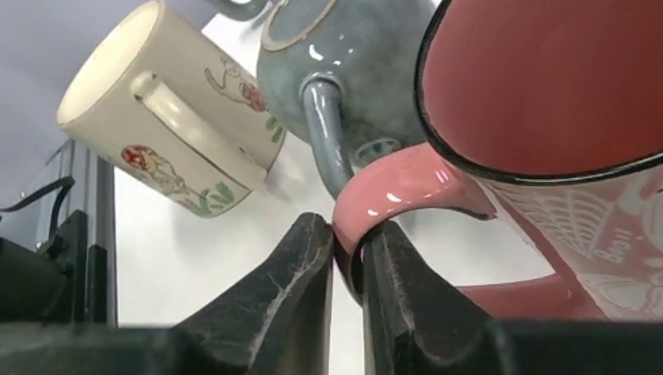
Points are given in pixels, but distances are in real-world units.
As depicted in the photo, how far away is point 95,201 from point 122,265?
0.414 ft

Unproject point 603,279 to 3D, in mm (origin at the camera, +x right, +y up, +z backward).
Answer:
(59, -20, -124)

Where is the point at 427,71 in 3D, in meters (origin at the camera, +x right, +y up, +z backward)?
(0.022, 0.027, -0.135)

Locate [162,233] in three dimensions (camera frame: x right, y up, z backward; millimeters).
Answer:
(-125, -34, -445)

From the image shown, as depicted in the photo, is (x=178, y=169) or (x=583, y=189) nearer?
(x=583, y=189)

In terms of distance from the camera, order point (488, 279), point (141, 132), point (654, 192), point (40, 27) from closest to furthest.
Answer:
point (654, 192), point (488, 279), point (141, 132), point (40, 27)

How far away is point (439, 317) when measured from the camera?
0.084 meters

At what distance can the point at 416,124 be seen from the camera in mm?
275

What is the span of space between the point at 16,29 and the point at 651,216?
0.694 metres

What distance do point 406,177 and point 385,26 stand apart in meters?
0.131

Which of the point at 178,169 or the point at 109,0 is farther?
the point at 109,0

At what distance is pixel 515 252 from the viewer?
0.233 m

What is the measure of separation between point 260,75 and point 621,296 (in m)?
0.201

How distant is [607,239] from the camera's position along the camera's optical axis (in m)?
0.109

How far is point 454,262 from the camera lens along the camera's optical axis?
252mm

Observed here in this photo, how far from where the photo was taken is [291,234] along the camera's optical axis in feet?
0.433

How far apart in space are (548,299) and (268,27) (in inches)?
7.48

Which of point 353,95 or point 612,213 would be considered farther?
point 353,95

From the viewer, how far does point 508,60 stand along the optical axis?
0.153 m

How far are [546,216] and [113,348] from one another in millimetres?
93

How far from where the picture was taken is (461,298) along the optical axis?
0.092m

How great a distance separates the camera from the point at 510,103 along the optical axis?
15.3 centimetres

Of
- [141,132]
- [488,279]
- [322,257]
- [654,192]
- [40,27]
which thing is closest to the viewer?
[654,192]
